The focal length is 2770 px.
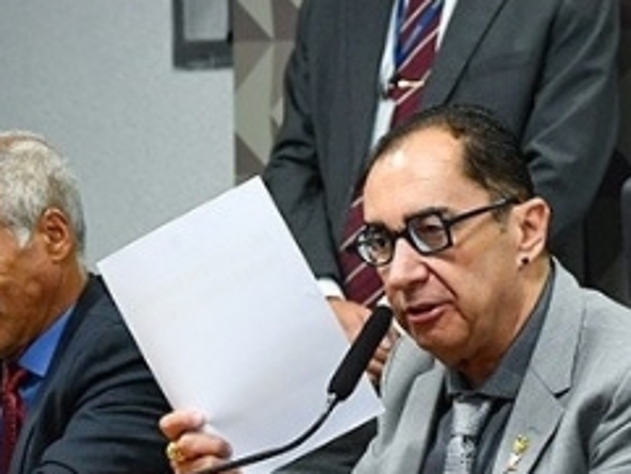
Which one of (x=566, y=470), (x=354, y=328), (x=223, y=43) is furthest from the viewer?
(x=223, y=43)

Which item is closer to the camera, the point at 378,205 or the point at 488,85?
the point at 378,205

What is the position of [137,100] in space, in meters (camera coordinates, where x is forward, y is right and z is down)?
(5.92, -0.38, -0.29)

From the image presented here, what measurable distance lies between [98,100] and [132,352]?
2425 mm

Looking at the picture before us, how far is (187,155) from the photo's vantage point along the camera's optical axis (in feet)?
18.9

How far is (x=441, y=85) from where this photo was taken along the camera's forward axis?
4.50 metres

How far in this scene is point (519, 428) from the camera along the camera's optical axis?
9.82 feet

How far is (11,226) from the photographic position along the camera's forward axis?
12.4ft

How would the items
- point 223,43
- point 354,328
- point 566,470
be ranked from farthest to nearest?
1. point 223,43
2. point 354,328
3. point 566,470

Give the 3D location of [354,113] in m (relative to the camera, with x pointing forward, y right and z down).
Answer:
(4.65, 0.07, -0.21)

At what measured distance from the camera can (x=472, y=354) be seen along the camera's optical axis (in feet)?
9.96

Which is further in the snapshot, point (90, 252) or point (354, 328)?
point (90, 252)

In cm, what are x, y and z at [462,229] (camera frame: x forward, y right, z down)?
(299, 16, -1)

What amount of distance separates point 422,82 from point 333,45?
0.82ft

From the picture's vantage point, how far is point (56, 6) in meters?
6.14

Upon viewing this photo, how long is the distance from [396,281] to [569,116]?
149cm

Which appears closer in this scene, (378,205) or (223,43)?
(378,205)

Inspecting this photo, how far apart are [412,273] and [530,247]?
0.15m

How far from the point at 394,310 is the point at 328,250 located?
1.65 metres

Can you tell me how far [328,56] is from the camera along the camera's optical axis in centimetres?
475

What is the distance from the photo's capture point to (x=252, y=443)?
10.1ft

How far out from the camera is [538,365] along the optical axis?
3.00 meters

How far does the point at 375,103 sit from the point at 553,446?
1734 millimetres
